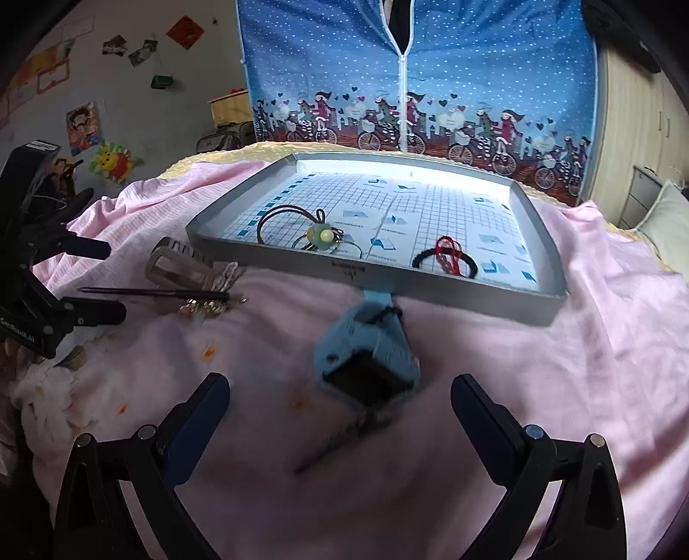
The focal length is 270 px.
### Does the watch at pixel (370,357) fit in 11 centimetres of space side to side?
Yes.

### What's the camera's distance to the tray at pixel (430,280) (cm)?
16.5 centimetres.

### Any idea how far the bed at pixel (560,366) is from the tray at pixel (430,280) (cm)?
11.2 centimetres.

